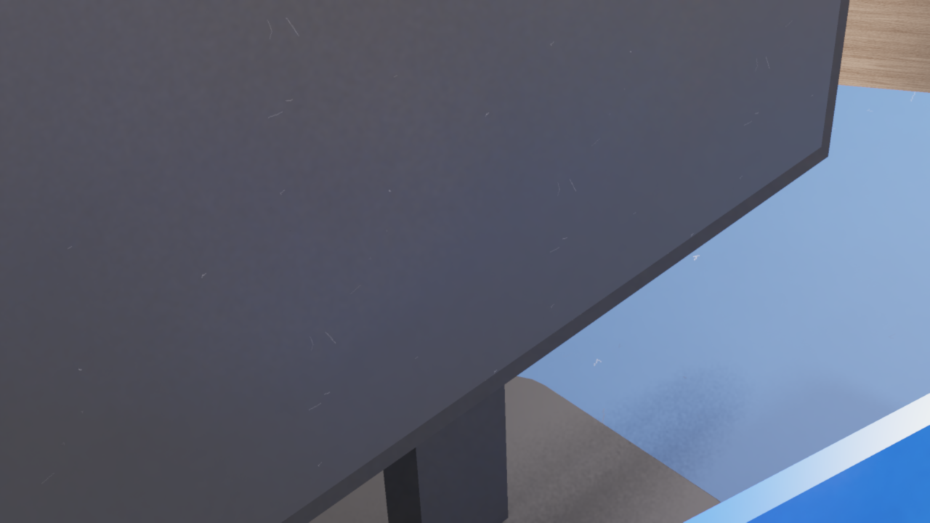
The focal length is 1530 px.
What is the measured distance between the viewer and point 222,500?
573 mm

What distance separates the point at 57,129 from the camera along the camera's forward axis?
1.456 feet

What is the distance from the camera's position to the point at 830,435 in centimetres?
80.2

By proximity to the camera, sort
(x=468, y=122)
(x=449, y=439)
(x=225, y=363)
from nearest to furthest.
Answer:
(x=225, y=363) < (x=468, y=122) < (x=449, y=439)

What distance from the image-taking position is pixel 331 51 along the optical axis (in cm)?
50.9

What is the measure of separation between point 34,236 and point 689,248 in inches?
14.65

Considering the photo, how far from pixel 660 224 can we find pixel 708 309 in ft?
0.608

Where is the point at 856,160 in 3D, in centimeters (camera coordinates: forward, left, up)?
(99.3, -25.5, 6.5)

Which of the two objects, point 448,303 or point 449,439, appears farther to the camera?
point 449,439

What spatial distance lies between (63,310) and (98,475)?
0.072 m

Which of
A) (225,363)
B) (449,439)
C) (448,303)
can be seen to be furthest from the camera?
(449,439)

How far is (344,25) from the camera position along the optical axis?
50.8cm

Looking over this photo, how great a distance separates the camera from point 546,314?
2.216ft

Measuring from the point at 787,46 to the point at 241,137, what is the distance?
12.77 inches

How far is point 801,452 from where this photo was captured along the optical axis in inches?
31.23

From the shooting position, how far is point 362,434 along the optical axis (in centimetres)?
61.7

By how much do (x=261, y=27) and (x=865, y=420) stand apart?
45.6 centimetres

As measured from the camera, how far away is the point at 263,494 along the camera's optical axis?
588 mm

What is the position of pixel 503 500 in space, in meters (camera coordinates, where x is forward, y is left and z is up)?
(0.741, -0.019, -0.116)

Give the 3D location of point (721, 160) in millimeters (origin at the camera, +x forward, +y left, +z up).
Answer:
(726, -122, 48)

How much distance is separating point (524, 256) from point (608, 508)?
173mm

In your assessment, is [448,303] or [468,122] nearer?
[468,122]

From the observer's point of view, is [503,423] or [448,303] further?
[503,423]
